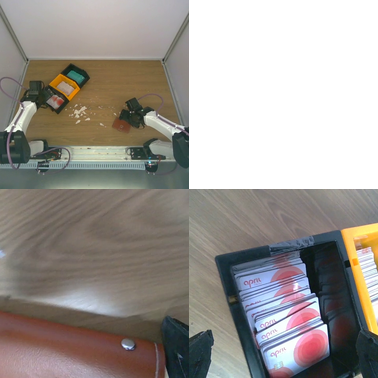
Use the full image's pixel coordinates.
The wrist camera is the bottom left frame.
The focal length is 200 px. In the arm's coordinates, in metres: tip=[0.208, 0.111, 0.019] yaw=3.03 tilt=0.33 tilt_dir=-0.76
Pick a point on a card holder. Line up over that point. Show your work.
Card holder: pixel (72, 354)
Going straight down, the gripper lands at: (80, 318)
Gap right in the picture ≈ 0.000 m
Gap up in the picture ≈ -0.011 m
Picture right, in the arm's axes = (cos(yaw), sin(yaw)) = (cos(3.03), sin(3.03)) = (-0.994, 0.111)
Picture up, in the arm's axes = (-sin(yaw), cos(yaw)) = (-0.111, -0.994)
Move = gap right · picture right + gap up · picture up = 0.000 · (-0.994, 0.111) + (-0.011) · (-0.111, -0.994) = (0.001, 0.011) m
New position = tip + move = (0.208, 0.111) + (0.001, 0.011) = (0.209, 0.122) m
Distance to move = √(0.001² + 0.011²) = 0.011 m
Already lined up (within 0.02 m)? 0.011 < 0.02, so yes
